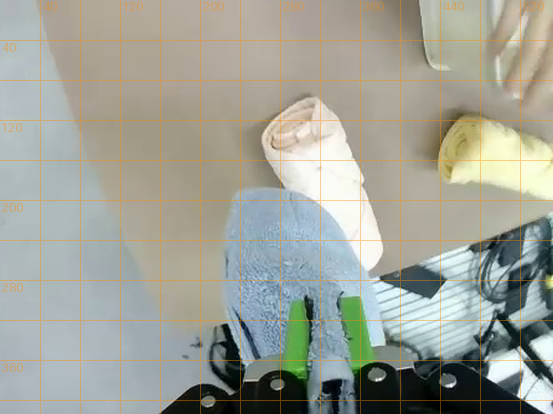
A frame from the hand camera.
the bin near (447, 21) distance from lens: 41.9 cm
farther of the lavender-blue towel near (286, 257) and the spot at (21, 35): The spot at (21, 35)
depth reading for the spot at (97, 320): 169.8 cm
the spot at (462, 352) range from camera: 105.4 cm
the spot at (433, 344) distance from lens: 100.9 cm
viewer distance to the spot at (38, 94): 122.2 cm
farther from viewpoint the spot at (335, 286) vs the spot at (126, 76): The spot at (126, 76)
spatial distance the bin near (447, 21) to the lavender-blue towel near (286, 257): 36.6 cm
